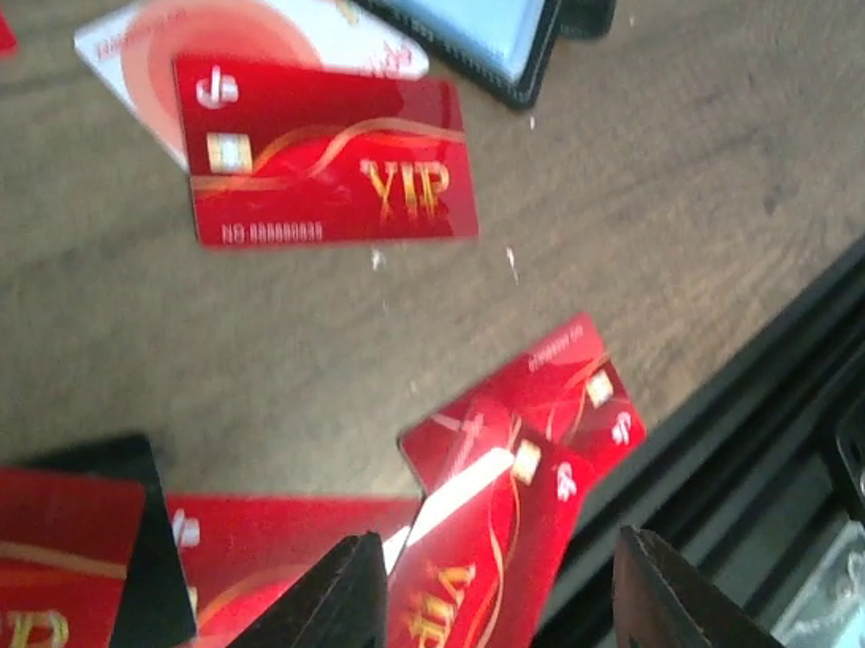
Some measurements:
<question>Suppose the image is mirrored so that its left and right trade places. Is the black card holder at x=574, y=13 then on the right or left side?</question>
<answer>Left</answer>
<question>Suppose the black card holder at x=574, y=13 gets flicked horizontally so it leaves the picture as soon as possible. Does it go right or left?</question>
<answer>Right</answer>
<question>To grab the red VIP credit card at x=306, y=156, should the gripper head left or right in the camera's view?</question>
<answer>Left</answer>
